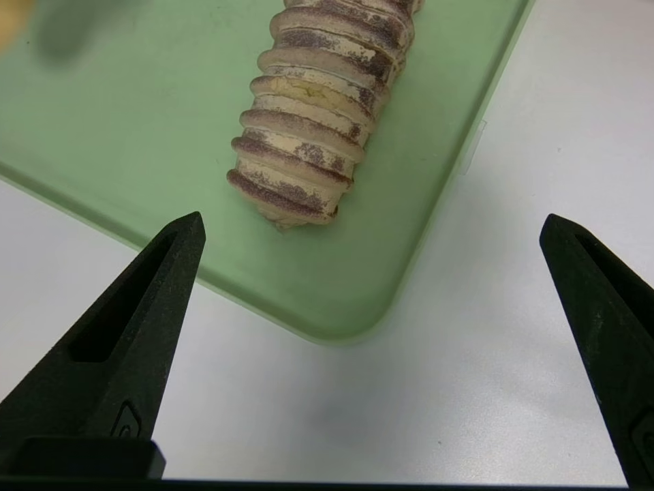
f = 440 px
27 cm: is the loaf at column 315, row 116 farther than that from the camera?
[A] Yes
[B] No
[B]

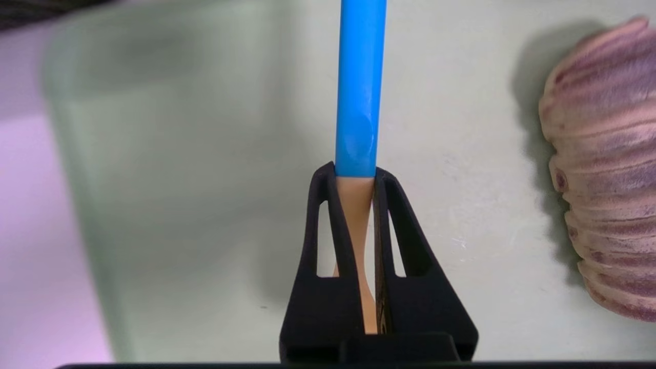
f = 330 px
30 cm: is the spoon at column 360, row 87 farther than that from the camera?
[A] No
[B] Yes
[A]

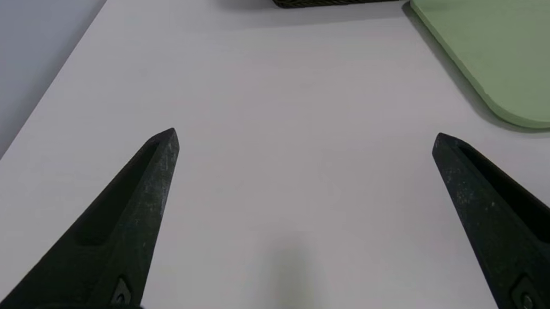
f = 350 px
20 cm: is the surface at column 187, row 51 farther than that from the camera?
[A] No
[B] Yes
[B]

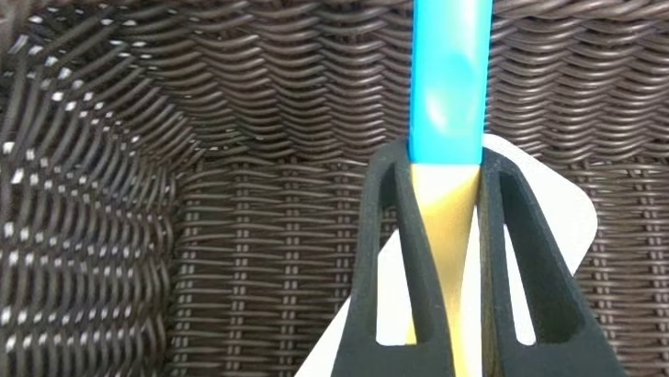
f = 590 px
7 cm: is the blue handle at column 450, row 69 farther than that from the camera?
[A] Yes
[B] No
[A]

